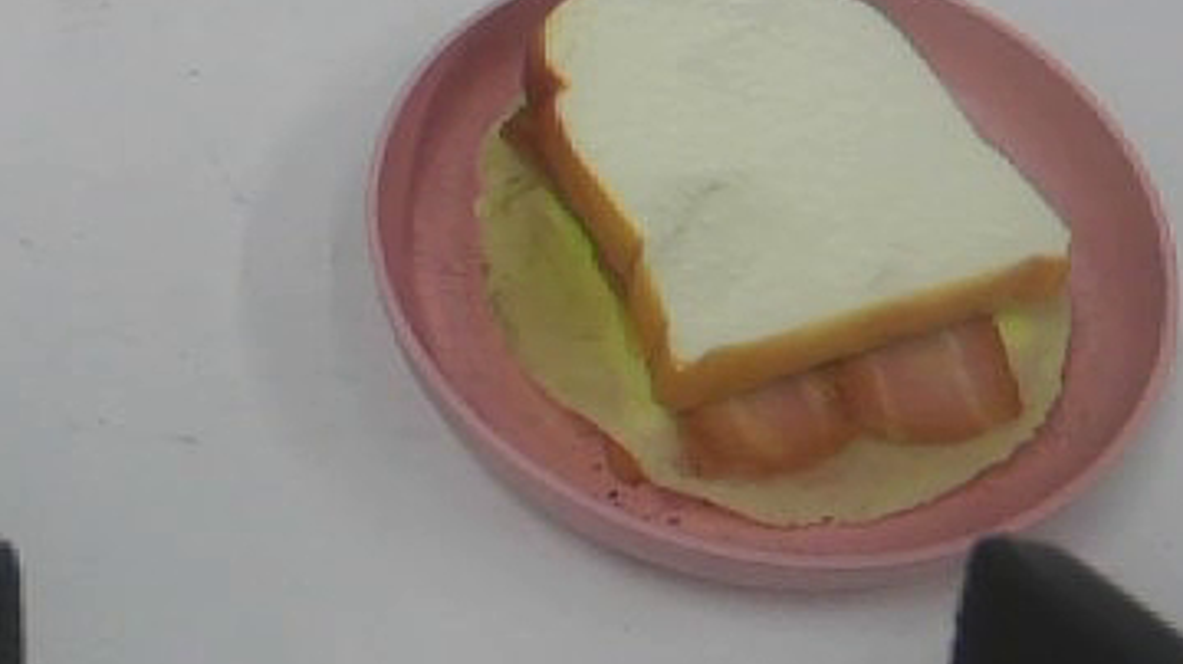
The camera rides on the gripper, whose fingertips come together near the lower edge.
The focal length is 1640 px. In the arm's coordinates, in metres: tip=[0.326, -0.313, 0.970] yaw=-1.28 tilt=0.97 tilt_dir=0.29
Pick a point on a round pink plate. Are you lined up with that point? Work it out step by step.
Round pink plate: pixel (428, 231)
Where the gripper would land if lowered vertically: below the picture
Gap right in the picture ≈ -0.010 m
Gap up in the picture ≈ 0.215 m
Picture right, in the arm's axes = (cos(yaw), sin(yaw)) = (cos(-1.28), sin(-1.28)) = (0.287, -0.958)
Picture up, in the arm's axes = (-sin(yaw), cos(yaw)) = (0.958, 0.287)
Move = gap right * picture right + gap up * picture up = -0.010 * (0.287, -0.958) + 0.215 * (0.958, 0.287) = (0.203, 0.071) m
Target = tip + move = (0.326, -0.313) + (0.203, 0.071) = (0.529, -0.242) m
Distance to move = sqrt(0.203^2 + 0.071^2) = 0.215 m
Lined up (within 0.02 m)? 0.215 >= 0.02, so no
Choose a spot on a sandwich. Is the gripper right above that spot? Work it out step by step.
Sandwich: pixel (787, 182)
Where the gripper would land if lowered vertically: below the picture
Gap right in the picture ≈ 0.080 m
Gap up in the picture ≈ 0.202 m
Picture right, in the arm's axes = (cos(yaw), sin(yaw)) = (cos(-1.28), sin(-1.28)) = (0.287, -0.958)
Picture up, in the arm's axes = (-sin(yaw), cos(yaw)) = (0.958, 0.287)
Move = gap right * picture right + gap up * picture up = 0.080 * (0.287, -0.958) + 0.202 * (0.958, 0.287) = (0.216, -0.019) m
Target = tip + move = (0.326, -0.313) + (0.216, -0.019) = (0.542, -0.332) m
Distance to move = sqrt(0.216^2 + (-0.019)^2) = 0.217 m
Lined up (within 0.02 m)? 0.217 >= 0.02, so no
